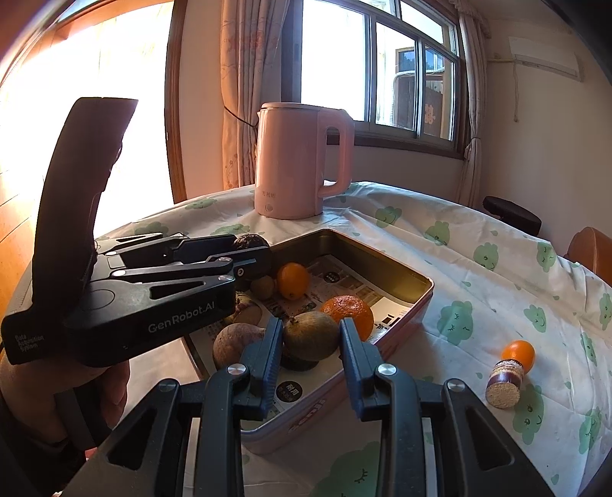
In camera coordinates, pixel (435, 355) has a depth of 6.8 in.
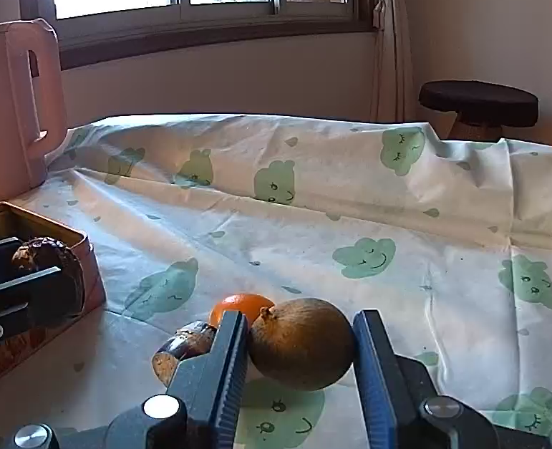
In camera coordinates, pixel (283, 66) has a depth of 70.8 in.
